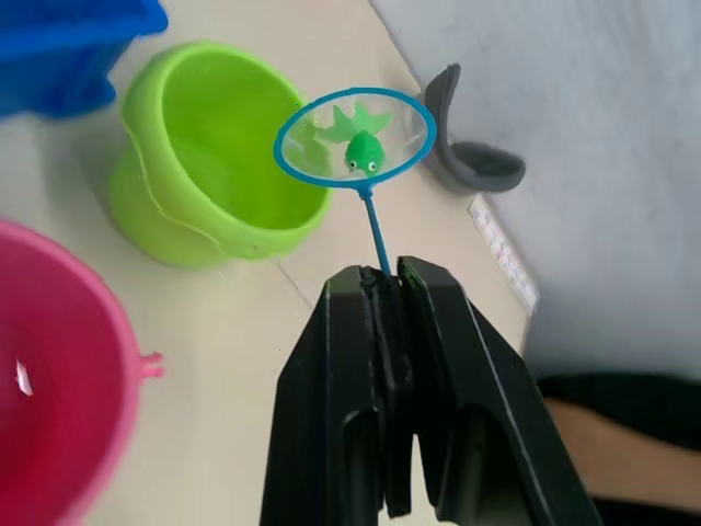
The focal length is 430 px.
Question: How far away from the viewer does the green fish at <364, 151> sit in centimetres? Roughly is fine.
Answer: 19 centimetres

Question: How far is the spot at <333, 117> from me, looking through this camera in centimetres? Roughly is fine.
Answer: 20 centimetres

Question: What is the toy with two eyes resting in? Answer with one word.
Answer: Net

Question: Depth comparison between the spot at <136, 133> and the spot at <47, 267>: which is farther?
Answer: the spot at <136, 133>

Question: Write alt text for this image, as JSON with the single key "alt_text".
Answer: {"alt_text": "Black gripper holding a small blue net with a green toy fish beside a lime green bucket"}

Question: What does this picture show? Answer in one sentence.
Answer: A black gripper holds a small blue-rimmed net with a green toy fish in it, near a lime green bucket, a pink container and a blue container on a pale surface.

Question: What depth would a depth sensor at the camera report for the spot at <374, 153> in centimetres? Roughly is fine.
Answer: 19 centimetres

